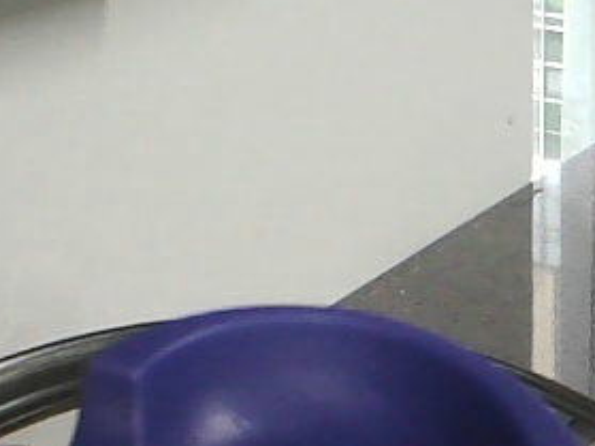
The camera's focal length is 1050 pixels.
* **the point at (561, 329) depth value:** 69 cm
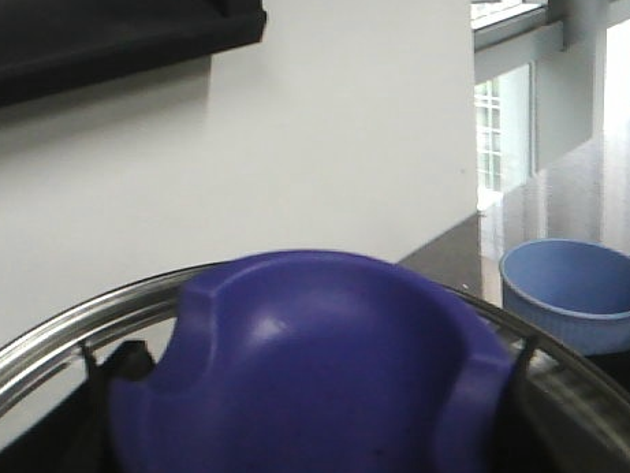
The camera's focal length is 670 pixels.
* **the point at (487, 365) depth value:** 11 cm
